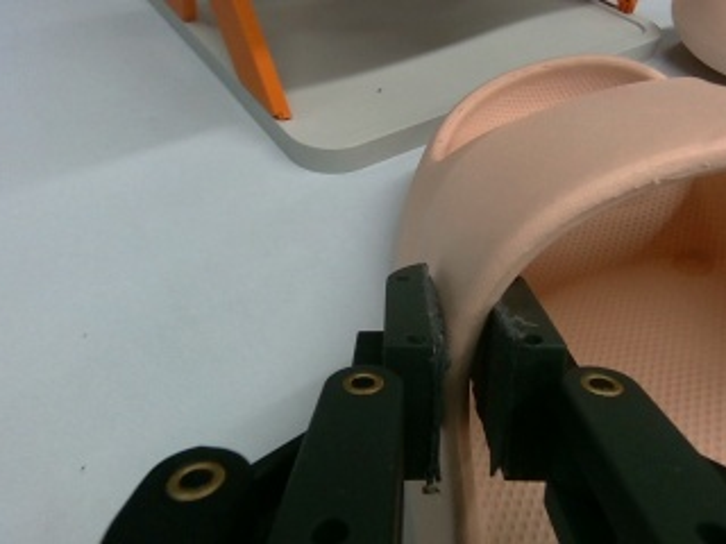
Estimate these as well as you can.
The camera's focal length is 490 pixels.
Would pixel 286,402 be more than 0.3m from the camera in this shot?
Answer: No
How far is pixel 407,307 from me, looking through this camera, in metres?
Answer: The distance between the lens and pixel 407,307 is 0.09m.
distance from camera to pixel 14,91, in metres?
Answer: In this image, the depth of pixel 14,91 is roughly 0.24m.
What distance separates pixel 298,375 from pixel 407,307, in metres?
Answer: From pixel 298,375 to pixel 407,307 it is 0.07m.
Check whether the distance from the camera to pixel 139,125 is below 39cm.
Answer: Yes
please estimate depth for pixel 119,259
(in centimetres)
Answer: The camera is separated from pixel 119,259 by 17cm.
